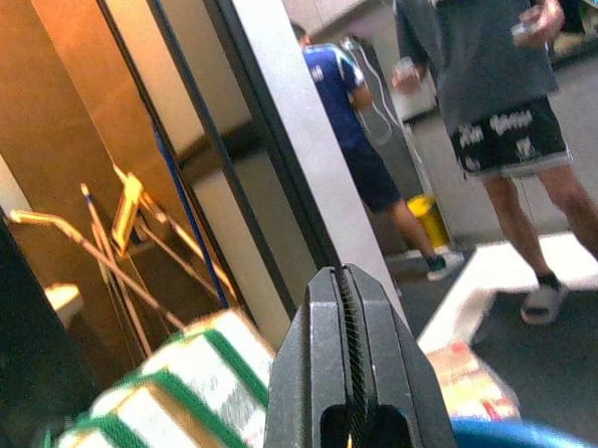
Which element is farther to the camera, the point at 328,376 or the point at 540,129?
the point at 540,129

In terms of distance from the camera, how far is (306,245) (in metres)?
1.077

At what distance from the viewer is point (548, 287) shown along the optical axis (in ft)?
4.596

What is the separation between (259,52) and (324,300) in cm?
107.2

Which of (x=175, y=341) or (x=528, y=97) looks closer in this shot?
(x=175, y=341)

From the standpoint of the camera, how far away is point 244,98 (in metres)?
0.966

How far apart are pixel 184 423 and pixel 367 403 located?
30.3cm

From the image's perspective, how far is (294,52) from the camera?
3.740ft

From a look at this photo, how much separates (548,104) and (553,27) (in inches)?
7.82

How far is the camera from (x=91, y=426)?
0.293m

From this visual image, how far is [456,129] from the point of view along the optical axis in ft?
4.170

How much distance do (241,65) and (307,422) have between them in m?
0.977

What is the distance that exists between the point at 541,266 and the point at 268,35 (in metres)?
1.155

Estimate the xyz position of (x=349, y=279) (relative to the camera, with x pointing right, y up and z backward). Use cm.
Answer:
(1.2, -1.3, -9.4)

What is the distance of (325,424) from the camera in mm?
67

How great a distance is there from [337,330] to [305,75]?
1166mm

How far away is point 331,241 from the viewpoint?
3.606 ft

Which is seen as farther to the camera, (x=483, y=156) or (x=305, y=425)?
(x=483, y=156)

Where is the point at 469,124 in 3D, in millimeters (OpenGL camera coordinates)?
(520, 305, -1233)

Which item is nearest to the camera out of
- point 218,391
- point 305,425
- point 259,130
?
point 305,425

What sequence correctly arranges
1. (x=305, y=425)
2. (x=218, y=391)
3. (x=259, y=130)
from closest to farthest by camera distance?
(x=305, y=425), (x=218, y=391), (x=259, y=130)

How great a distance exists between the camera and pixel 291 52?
1.130 metres

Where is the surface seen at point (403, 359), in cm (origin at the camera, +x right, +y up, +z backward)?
(1.9, -2.5, -7.4)
